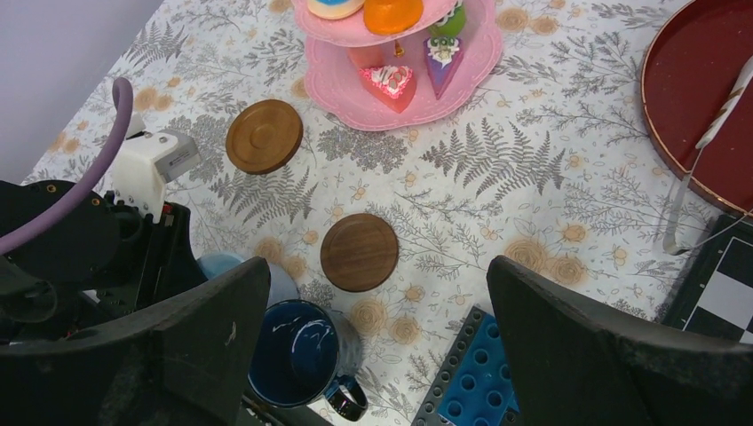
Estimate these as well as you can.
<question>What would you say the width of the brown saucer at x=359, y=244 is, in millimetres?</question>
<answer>89 millimetres.</answer>
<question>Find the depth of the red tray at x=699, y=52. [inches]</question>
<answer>16.3 inches.</answer>
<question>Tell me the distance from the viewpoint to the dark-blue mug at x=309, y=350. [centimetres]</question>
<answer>39.8 centimetres.</answer>
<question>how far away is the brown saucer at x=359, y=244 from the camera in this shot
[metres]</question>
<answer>0.430 metres.</answer>
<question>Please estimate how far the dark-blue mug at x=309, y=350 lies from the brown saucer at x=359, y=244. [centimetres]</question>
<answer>12.3 centimetres.</answer>
